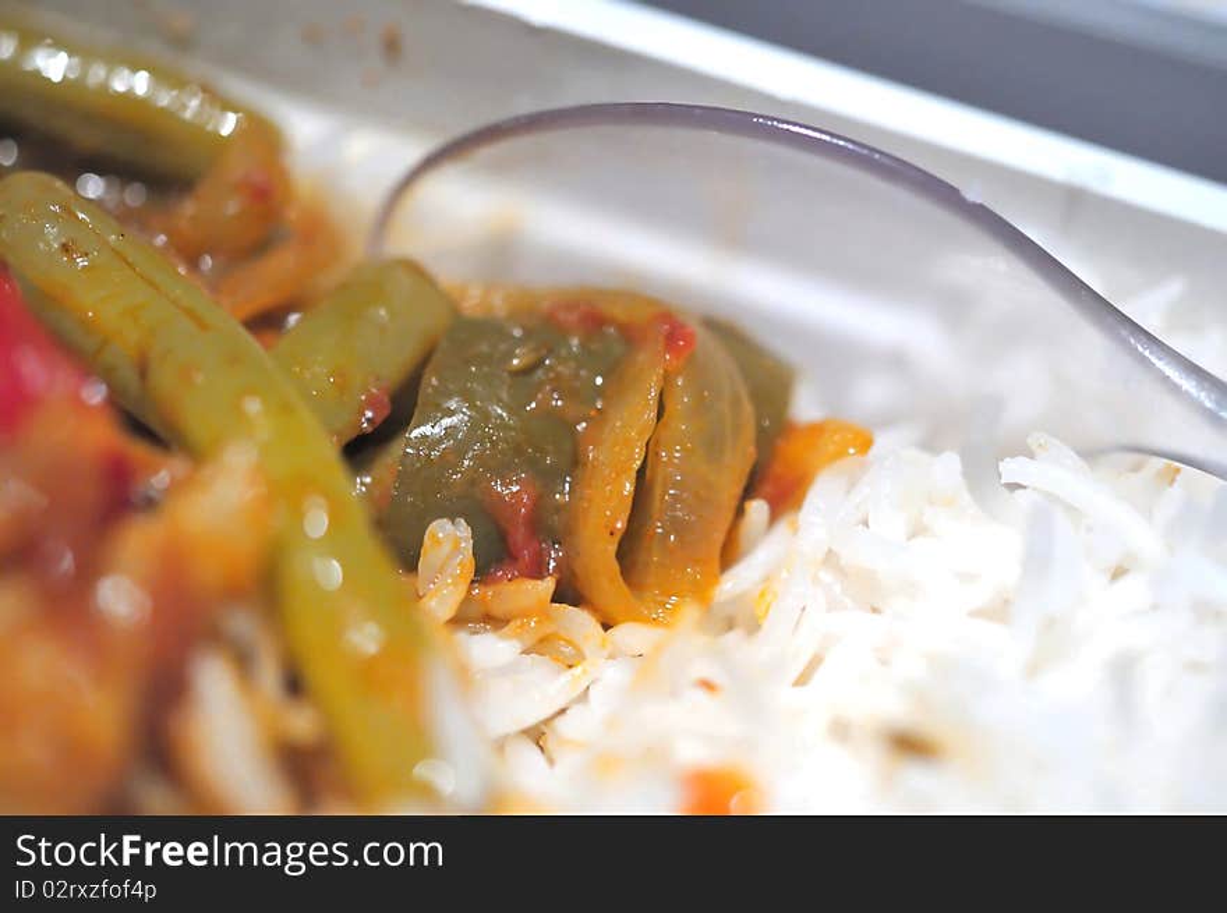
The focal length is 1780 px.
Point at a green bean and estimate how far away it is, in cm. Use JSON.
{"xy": [364, 343], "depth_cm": 15.0}
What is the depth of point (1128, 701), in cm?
13.3
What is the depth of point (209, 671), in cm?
11.9
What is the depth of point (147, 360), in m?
0.13
